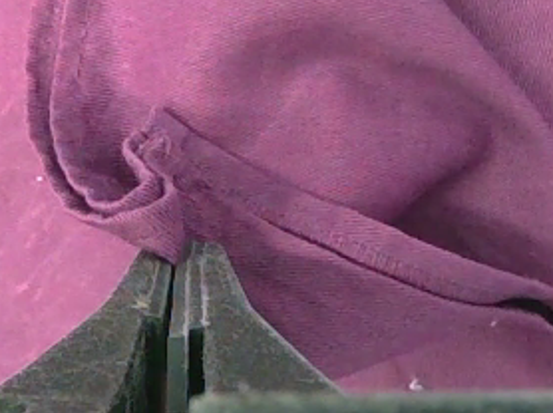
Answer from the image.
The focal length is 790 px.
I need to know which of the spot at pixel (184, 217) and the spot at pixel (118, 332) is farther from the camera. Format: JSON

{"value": "spot at pixel (184, 217)"}

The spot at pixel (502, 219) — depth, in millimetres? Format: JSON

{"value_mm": 180}

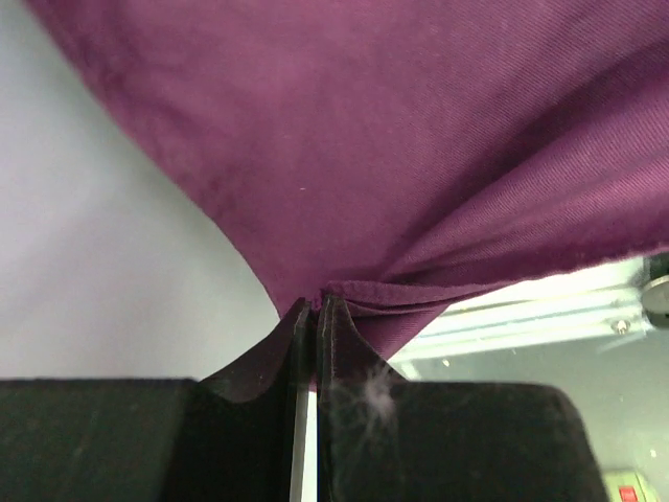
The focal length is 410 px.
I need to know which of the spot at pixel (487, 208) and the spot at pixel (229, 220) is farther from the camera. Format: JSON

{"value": "spot at pixel (229, 220)"}

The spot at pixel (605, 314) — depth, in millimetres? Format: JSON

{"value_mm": 244}

